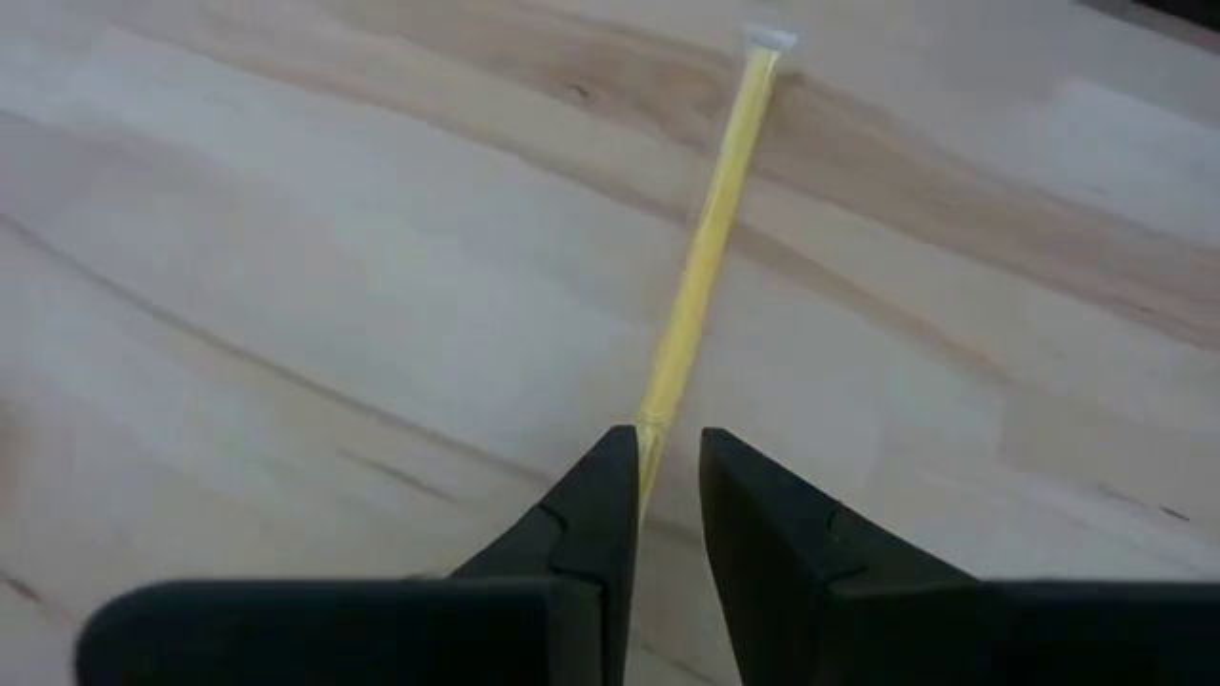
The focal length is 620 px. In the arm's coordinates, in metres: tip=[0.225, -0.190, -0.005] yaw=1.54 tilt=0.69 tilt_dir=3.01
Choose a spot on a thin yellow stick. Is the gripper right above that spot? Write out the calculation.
Thin yellow stick: pixel (683, 332)
Where the gripper would land: (657, 461)
Offset right in the image: about 0.006 m
Offset up in the image: about 0.027 m
Image right, in the arm's axes = (cos(yaw), sin(yaw)) = (cos(1.54), sin(1.54)) = (0.031, 1.000)
Image up, in the arm's axes = (-sin(yaw), cos(yaw)) = (-1.000, 0.031)
Move = offset right * image right + offset up * image up = 0.006 * (0.031, 1.000) + 0.027 * (-1.000, 0.031) = (-0.027, 0.007) m
Target = tip + move = (0.225, -0.190) + (-0.027, 0.007) = (0.198, -0.183) m
Distance to move = sqrt((-0.027)^2 + 0.007^2) = 0.028 m
Lined up (within 0.02 m)? 0.028 >= 0.02, so no
